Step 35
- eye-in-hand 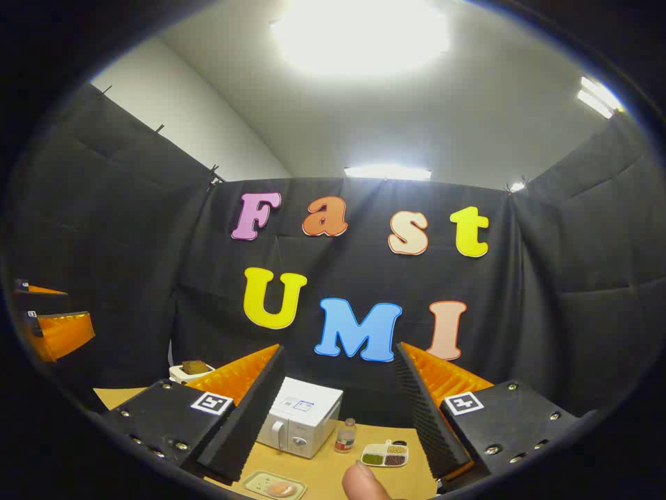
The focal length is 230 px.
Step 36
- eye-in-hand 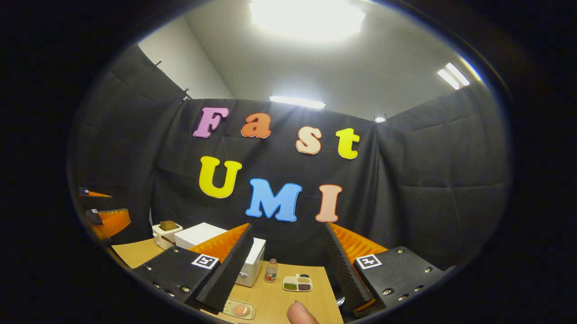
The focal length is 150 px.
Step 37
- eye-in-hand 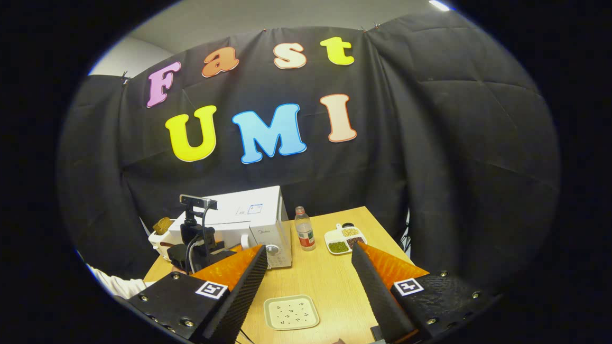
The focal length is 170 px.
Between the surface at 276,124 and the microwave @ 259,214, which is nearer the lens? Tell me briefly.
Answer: Looks like the microwave @ 259,214.
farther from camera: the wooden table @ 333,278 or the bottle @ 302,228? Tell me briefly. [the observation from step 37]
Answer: The bottle sits farther back.
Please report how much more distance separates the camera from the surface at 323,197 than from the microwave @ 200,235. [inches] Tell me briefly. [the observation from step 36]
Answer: Just about 12.9 inches.
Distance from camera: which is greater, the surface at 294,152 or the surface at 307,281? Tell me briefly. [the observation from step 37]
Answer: The more distant is the surface at 294,152.
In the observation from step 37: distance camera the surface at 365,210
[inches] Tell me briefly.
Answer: The surface at 365,210 sits about 31.8 inches away.
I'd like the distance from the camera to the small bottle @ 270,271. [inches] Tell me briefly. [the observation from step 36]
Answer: The camera is 19.3 inches from the small bottle @ 270,271.
